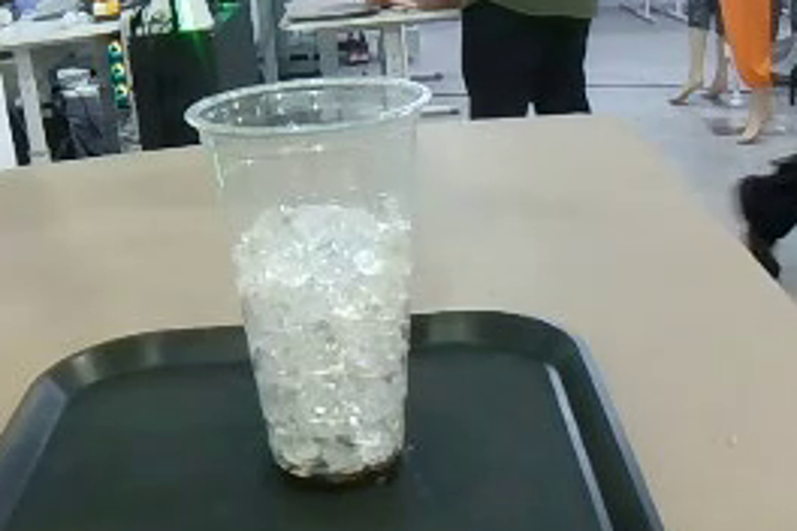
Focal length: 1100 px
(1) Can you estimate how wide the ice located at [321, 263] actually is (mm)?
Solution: About 57mm.
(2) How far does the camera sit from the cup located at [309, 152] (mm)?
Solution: That's 356mm.
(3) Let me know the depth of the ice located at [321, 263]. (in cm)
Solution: I'd say 37.5cm.
